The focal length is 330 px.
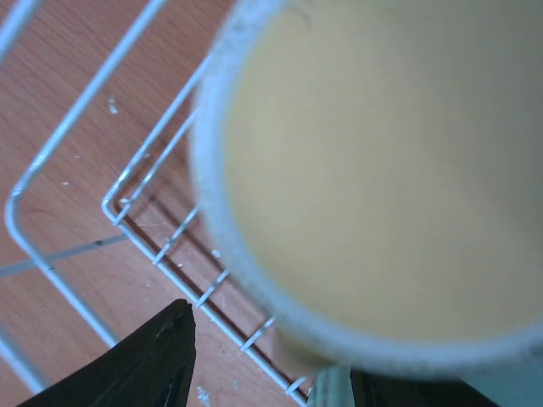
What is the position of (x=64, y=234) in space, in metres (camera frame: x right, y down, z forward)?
(-0.116, 0.018, 0.184)

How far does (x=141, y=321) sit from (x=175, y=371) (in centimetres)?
10.8

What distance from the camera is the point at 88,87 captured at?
0.586ft

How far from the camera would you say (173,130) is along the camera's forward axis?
0.169m

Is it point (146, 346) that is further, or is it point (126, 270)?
point (126, 270)

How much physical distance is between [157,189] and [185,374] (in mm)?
105

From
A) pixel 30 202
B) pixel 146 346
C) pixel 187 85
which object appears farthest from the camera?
pixel 30 202

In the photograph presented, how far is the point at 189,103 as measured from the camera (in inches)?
6.58

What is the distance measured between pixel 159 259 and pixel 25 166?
9.8 cm

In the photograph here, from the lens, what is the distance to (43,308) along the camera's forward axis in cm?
18.9

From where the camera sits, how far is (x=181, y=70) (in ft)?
0.550

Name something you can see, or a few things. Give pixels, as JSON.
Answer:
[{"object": "mug", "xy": [374, 161]}]

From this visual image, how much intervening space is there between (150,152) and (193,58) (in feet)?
0.172

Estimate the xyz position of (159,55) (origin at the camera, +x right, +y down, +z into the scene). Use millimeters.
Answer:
(-57, -75, 170)

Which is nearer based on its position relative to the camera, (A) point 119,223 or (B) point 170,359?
(B) point 170,359

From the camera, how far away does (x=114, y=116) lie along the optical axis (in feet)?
0.577

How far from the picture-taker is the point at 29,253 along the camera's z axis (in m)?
0.189

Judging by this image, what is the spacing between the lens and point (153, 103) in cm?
17.1
